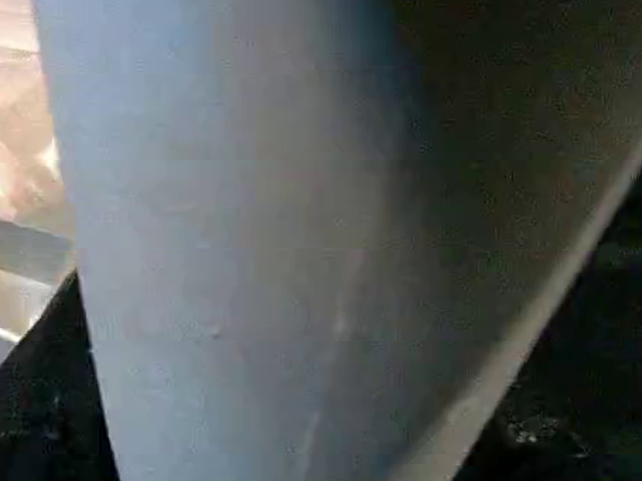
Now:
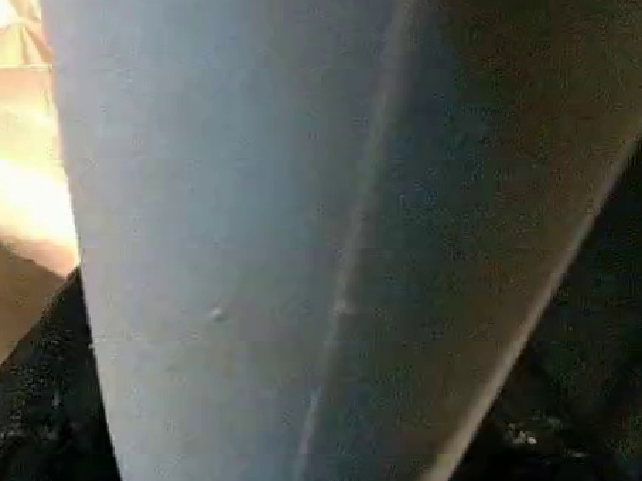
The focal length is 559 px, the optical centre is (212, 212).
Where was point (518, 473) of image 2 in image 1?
on the gripper
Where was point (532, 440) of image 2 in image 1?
on the gripper
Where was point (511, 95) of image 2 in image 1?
on the gripper
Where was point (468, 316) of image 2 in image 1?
on the gripper
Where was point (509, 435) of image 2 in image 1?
on the gripper
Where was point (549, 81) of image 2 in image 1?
on the gripper
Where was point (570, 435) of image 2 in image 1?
on the gripper
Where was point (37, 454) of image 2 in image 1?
on the gripper
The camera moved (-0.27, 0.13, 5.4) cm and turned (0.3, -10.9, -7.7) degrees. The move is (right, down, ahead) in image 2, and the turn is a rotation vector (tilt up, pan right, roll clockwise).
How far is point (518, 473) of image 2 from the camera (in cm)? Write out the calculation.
Match in image 1: it moves with the camera, so can't triangulate
Depth ≈ 6.5 cm
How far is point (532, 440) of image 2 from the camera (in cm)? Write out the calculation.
Match in image 1: it moves with the camera, so can't triangulate
Depth ≈ 6.6 cm
